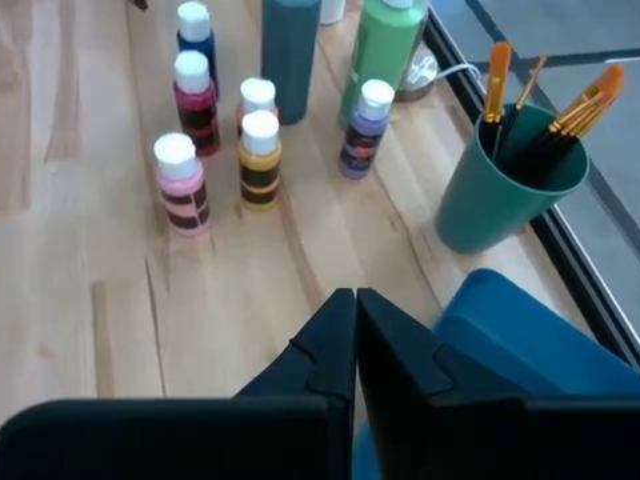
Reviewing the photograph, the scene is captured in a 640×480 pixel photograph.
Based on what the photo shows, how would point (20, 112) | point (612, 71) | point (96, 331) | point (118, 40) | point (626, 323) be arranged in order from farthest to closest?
point (118, 40) > point (20, 112) > point (626, 323) > point (96, 331) > point (612, 71)

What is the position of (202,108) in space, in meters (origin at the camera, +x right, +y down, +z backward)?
(-0.099, -0.110, -0.364)

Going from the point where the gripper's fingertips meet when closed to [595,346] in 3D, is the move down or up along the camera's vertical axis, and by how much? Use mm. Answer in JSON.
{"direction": "down", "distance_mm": 56}

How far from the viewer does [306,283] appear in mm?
368

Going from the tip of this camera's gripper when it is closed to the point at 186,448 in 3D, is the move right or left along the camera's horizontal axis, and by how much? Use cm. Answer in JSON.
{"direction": "left", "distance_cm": 2.2}

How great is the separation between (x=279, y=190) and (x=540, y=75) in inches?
75.30

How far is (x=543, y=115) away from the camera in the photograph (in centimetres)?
32.8

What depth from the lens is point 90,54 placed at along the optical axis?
461mm

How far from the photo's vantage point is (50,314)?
1.080 feet

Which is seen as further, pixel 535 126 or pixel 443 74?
pixel 443 74

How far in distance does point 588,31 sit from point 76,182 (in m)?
2.497

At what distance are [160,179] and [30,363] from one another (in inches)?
6.39

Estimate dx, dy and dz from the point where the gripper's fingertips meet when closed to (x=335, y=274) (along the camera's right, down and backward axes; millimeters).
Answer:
(2, 12, -266)

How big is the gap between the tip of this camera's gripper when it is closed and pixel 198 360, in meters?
0.252

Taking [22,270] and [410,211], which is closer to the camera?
[22,270]

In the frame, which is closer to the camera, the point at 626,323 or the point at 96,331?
the point at 96,331

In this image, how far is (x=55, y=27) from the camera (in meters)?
0.473

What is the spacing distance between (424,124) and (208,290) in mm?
291

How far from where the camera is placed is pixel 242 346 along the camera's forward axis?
1.103 feet

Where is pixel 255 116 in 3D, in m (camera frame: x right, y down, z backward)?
(-0.047, -0.091, -0.319)

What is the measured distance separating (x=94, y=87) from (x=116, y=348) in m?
0.276

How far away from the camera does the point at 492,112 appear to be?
0.311 meters

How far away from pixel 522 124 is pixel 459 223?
9.1 cm

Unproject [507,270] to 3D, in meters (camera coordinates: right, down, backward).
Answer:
(0.173, 0.028, -0.399)

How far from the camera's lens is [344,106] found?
437 mm

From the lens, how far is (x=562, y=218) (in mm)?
416

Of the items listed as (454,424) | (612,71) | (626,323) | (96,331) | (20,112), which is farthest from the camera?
(20,112)
